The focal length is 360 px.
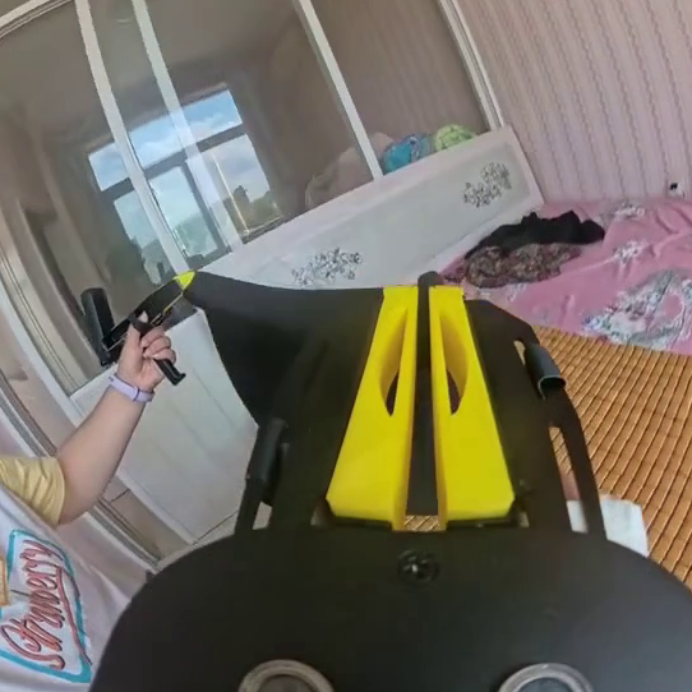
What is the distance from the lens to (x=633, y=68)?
33.90 inches

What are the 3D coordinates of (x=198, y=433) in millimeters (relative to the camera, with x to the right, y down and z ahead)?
(-610, 365, 1434)

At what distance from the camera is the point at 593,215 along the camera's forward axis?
1265 millimetres

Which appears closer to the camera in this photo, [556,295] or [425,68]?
[556,295]

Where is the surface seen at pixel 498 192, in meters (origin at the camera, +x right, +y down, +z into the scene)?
(0.735, -0.749, 1.535)

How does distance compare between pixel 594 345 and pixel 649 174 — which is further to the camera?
pixel 649 174

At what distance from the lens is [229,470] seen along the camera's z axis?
1.525 metres

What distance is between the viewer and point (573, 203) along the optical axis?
4.783 ft

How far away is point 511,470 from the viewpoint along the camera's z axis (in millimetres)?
62

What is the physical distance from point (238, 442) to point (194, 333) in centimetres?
49.7

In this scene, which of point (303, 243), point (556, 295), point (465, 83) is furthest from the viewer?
point (465, 83)

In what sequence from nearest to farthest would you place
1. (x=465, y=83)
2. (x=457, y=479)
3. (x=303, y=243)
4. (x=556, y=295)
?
(x=457, y=479) < (x=556, y=295) < (x=303, y=243) < (x=465, y=83)

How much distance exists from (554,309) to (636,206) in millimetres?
832

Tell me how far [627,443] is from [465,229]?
121.5cm

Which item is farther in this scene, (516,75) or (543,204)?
(543,204)

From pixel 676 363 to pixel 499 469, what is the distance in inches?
32.27

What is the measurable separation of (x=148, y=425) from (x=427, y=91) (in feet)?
7.148

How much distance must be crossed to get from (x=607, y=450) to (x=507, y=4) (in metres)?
1.980

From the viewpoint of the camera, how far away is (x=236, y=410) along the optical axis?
4.801 feet

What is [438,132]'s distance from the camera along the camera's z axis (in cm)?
151.9

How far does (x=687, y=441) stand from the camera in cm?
42.8

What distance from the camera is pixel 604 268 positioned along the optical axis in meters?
0.943

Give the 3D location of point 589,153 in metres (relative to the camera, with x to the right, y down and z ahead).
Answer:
(1.153, -0.911, 1.287)
